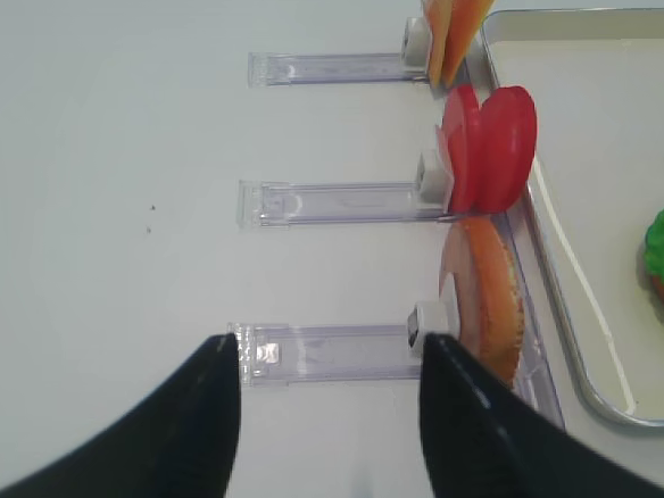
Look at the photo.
- Looking at this photo, what's the depth of the racks at 325,353?
- 33.6 cm
- Give me the depth of point 559,165.
- 41.9 cm
- distance from camera to point 289,350?
- 33.7 cm
